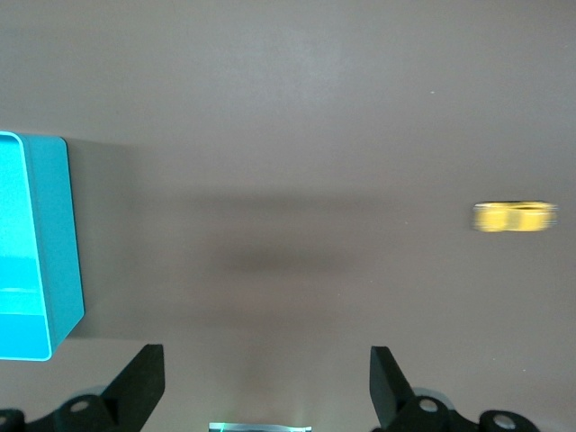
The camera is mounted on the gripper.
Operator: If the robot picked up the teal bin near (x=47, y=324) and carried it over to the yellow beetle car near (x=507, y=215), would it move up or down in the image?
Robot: up
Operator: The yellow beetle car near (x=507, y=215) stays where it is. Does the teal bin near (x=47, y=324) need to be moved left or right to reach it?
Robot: right
